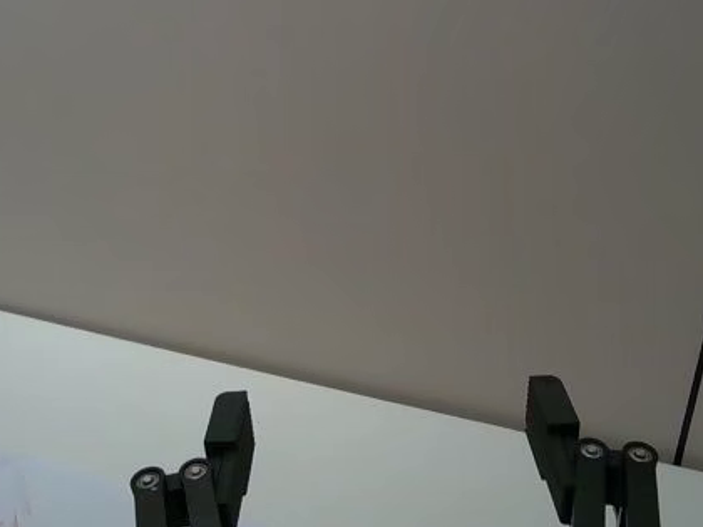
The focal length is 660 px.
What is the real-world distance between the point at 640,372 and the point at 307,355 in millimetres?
234

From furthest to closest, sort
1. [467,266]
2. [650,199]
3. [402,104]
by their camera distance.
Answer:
1. [467,266]
2. [402,104]
3. [650,199]

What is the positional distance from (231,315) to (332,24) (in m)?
0.237

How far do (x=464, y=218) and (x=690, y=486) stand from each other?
0.705 feet

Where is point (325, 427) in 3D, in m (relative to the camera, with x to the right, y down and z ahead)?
(-0.018, 0.112, 0.457)

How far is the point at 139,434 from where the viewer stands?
0.450m

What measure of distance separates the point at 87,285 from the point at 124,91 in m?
0.181

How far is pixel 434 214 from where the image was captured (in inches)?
16.40

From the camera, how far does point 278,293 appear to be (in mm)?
490

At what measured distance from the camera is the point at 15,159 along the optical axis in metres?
0.535

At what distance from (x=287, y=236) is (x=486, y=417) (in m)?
0.189

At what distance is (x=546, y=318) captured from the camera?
1.370 feet

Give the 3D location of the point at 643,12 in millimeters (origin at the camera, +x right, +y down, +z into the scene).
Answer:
(148, -128, 324)

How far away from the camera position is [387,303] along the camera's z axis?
458 millimetres

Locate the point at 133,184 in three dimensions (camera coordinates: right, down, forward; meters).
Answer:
(-0.165, -0.060, 0.499)

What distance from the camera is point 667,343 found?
15.49 inches

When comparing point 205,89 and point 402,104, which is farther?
point 205,89

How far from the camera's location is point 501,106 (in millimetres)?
371

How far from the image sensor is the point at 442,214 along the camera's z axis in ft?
1.358

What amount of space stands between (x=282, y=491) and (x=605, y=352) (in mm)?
217

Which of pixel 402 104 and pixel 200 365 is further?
pixel 200 365

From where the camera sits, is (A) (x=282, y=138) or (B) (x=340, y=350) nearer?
(A) (x=282, y=138)

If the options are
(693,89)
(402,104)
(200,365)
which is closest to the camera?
(693,89)
